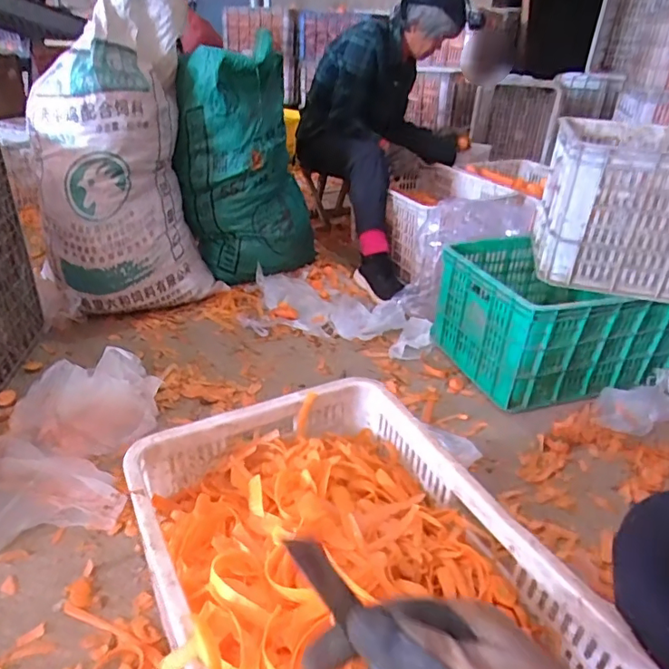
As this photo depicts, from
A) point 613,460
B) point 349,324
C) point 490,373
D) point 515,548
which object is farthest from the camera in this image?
point 349,324

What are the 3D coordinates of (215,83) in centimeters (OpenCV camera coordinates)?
(-30.2, -63.2, 127.6)

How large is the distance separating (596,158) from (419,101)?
69.47 inches

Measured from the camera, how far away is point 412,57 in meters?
1.90

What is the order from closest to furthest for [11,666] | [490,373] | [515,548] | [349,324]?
[515,548] → [11,666] → [490,373] → [349,324]

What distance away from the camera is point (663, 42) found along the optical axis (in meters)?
1.90

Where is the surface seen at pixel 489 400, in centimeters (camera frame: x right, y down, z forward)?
(33.6, 14.2, 115.9)

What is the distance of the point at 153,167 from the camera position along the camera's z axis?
127.7 centimetres

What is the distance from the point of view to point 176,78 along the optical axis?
1.29 metres

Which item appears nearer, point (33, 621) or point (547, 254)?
point (33, 621)

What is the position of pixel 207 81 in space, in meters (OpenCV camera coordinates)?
(-0.325, -0.644, 1.284)

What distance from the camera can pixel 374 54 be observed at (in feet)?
5.55

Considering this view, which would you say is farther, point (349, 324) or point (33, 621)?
point (349, 324)

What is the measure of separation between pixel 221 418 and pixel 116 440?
42.4 cm

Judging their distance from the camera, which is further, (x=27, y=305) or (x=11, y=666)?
(x=27, y=305)

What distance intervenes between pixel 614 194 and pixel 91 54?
3.767 ft

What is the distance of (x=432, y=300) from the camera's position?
1.48 m

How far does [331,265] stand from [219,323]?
48.0 centimetres

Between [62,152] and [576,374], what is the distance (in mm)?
1280

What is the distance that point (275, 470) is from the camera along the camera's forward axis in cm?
64.8

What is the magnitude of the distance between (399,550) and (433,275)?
103.1cm

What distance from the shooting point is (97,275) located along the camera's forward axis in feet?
4.19

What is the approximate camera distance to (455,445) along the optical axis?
1.03 m
